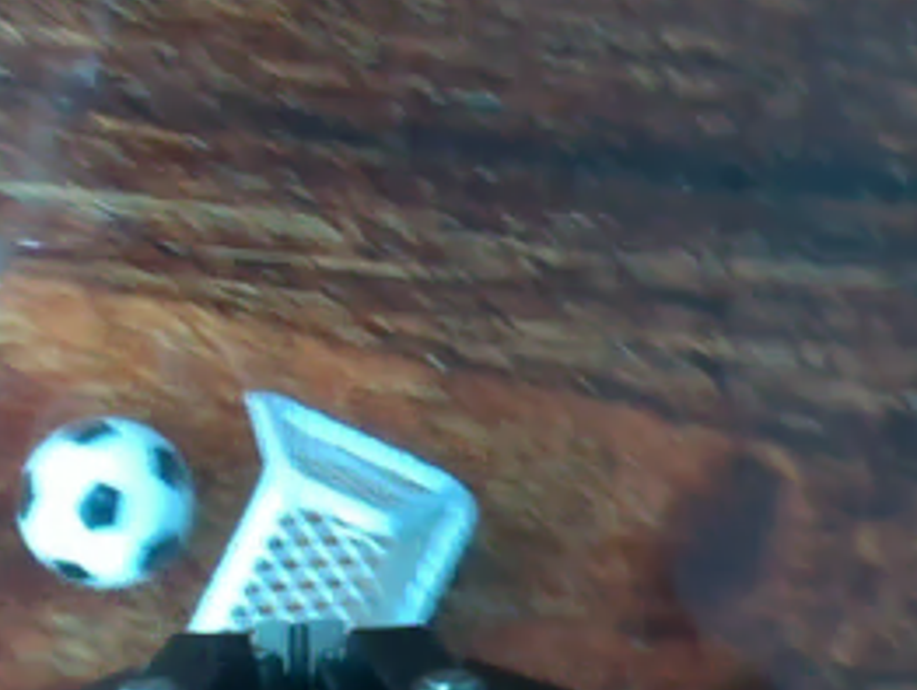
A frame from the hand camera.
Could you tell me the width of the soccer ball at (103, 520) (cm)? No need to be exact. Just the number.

4

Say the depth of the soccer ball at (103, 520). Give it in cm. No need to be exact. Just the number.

33

